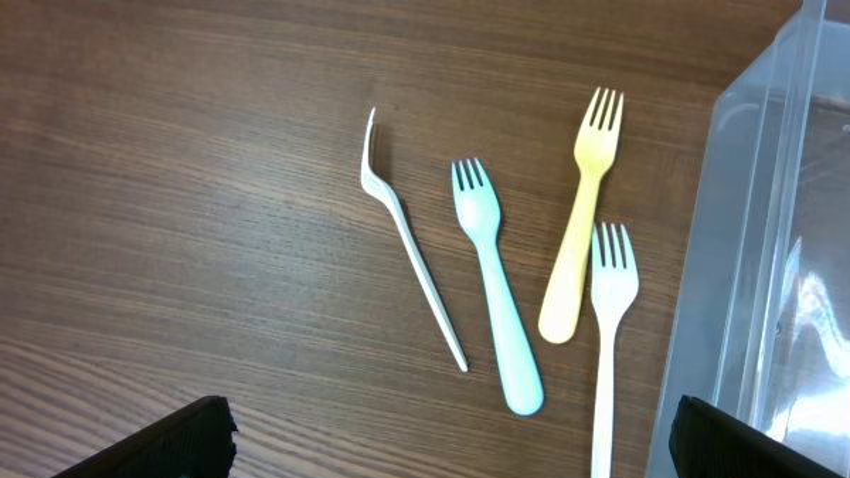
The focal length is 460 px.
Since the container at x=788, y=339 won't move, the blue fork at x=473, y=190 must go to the right in the image to meet it.
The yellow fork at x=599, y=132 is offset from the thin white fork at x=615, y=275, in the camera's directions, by 0.1 cm left, 8.9 cm up and 2.4 cm forward.
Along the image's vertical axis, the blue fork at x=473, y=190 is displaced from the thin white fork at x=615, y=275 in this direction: up.
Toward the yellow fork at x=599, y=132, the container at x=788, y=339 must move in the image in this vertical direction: up.
